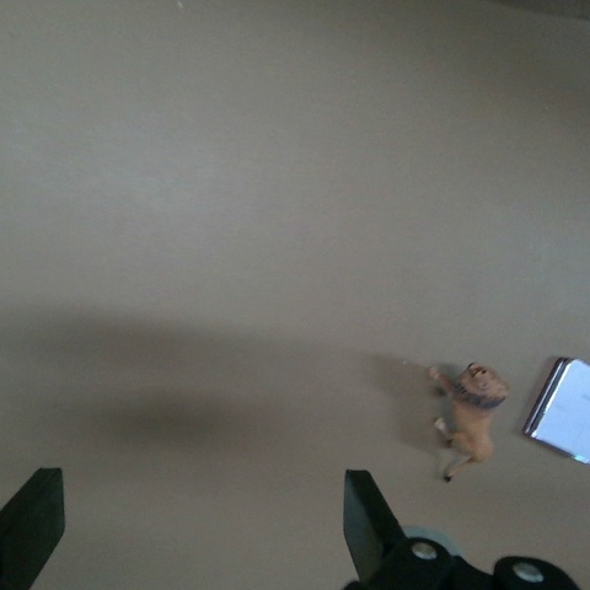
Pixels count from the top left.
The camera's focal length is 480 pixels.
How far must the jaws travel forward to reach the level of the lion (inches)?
9.1 in along the approach axis.
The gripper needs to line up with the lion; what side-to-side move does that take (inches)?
Best guess: 8.4 in right.
